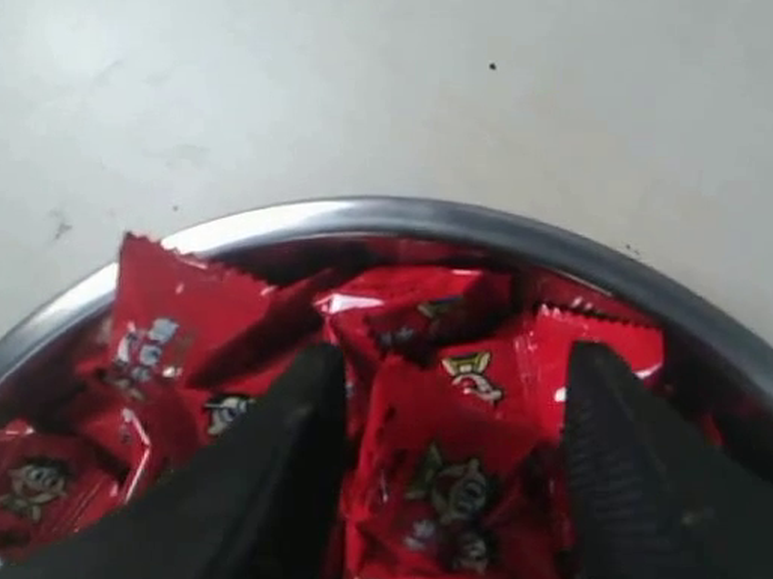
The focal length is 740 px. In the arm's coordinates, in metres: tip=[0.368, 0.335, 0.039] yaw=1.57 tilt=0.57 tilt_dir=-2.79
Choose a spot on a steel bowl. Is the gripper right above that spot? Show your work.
Steel bowl: at (280, 242)
Where the gripper would land: (491, 378)
Gap right in the image ~ -0.042 m
Gap up in the image ~ 0.027 m
Image right, in the arm's axes = (cos(yaw), sin(yaw)) = (cos(1.57), sin(1.57)) = (0.001, 1.000)
Image up, in the arm's axes = (-sin(yaw), cos(yaw)) = (-1.000, 0.001)
Move = gap right * image right + gap up * image up = -0.042 * (0.001, 1.000) + 0.027 * (-1.000, 0.001) = (-0.027, -0.042) m
Goal = tip + move = (0.368, 0.335) + (-0.027, -0.042) = (0.341, 0.293) m
Distance to move = sqrt((-0.027)**2 + (-0.042)**2) = 0.050 m
Lined up (within 0.02 m)? 0.050 >= 0.02, so no
